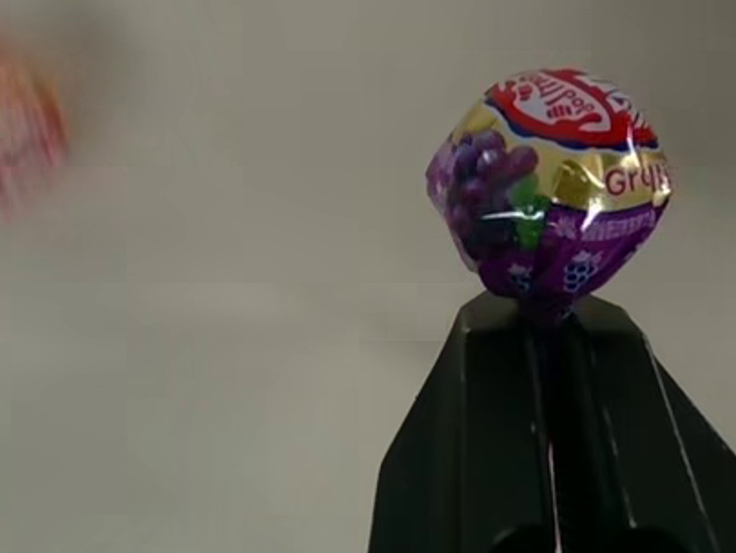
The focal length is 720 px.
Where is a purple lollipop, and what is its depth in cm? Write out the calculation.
Position in the image: (548, 182)
Opposite edges: (467, 265), (630, 102)
Apparent span = √((630 − 467)² + (265 − 102)²) = 231 px
Real span ≈ 2.6 cm
Depth = focal length × real span ÷ apparent span = 720 × 2.6 ÷ 231 = 8.1 cm
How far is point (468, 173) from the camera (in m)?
0.079
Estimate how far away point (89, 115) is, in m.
0.175
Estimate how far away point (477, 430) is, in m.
0.066
